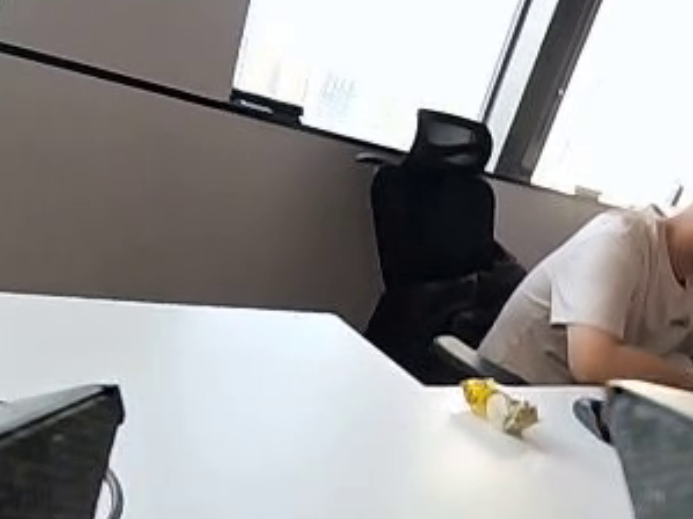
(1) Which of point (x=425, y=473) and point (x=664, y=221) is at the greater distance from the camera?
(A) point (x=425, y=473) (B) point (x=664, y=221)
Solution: (B) point (x=664, y=221)
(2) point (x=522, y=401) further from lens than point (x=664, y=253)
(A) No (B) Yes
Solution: (A) No
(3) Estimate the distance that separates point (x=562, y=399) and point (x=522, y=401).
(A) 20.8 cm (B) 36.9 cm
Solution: (A) 20.8 cm
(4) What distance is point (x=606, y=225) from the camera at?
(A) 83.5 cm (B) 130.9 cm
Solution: (B) 130.9 cm
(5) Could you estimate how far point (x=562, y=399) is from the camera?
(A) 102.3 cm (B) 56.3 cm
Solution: (A) 102.3 cm
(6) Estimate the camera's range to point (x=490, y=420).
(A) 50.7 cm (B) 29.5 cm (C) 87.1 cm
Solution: (C) 87.1 cm
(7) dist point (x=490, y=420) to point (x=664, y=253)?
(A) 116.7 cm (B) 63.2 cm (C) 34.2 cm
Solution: (B) 63.2 cm
